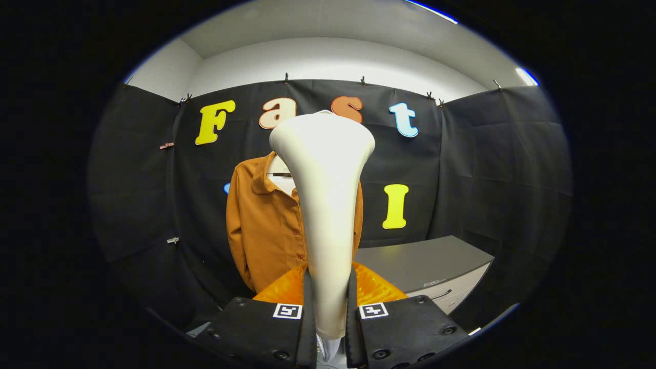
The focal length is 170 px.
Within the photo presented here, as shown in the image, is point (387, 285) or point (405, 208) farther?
point (405, 208)

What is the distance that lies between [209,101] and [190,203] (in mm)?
797

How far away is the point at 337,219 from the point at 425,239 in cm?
124.3

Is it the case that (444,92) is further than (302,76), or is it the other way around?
(444,92)

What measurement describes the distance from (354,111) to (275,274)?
1014 mm

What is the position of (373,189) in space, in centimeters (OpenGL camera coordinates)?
(24.7, 1.1, -95.6)

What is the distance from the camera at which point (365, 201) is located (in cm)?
95.8

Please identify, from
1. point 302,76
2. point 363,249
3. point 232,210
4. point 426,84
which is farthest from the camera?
point 426,84

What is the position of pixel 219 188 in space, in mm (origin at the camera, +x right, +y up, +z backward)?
(-638, 21, -800)

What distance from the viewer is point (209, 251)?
80.6 cm

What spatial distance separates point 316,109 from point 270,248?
870mm

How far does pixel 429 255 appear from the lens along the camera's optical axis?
509 mm

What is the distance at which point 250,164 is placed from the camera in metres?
0.488

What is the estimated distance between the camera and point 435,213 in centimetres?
102.7

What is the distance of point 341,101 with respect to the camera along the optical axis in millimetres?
880

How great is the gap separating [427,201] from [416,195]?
0.112 m

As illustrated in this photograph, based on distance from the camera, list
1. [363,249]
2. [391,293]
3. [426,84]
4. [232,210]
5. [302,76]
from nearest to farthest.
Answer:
[391,293]
[232,210]
[363,249]
[302,76]
[426,84]

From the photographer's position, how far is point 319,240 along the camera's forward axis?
10.5 centimetres

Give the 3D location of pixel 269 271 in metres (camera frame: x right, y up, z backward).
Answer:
(-0.208, -0.307, -0.475)

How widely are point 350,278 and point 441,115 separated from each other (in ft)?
4.573

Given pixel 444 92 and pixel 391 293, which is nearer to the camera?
pixel 391 293

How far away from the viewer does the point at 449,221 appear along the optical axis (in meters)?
0.941

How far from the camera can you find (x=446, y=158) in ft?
3.136
